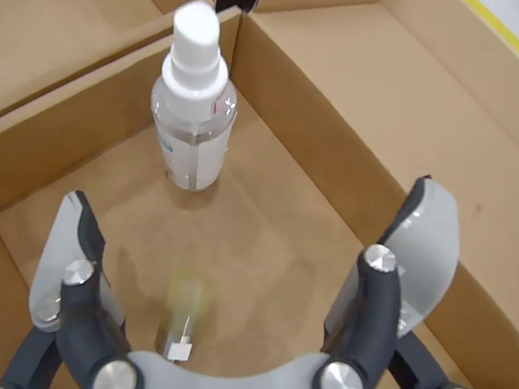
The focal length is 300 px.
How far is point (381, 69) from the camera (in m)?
0.227
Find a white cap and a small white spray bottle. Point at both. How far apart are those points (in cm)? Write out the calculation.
White cap: at (194, 69), depth ≈ 10.8 cm
Small white spray bottle: at (194, 99), depth ≈ 11.8 cm
Offset in the image plane ≈ 0.8 cm
Depth offset = 11.8 − 10.8 = 1.0 cm
Distance = √(offset in the image plane² + depth offset²) = √(0.8² + 1.0²) = 1.3 cm
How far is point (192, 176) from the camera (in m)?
0.186
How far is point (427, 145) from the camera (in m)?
0.197
